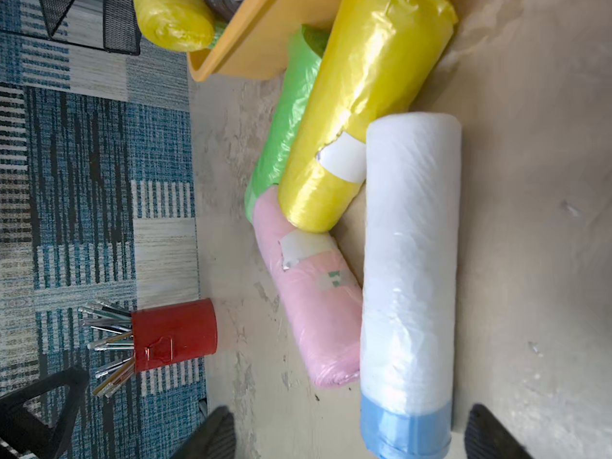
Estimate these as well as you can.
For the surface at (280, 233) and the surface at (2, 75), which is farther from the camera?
the surface at (2, 75)

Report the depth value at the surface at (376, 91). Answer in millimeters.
~149 millimetres

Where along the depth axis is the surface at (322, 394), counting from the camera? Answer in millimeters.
~271 millimetres

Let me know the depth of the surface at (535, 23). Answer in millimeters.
~117 millimetres

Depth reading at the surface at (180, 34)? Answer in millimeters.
~220 millimetres

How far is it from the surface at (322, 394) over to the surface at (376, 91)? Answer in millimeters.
~226 millimetres

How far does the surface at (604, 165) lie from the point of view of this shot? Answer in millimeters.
~99 millimetres

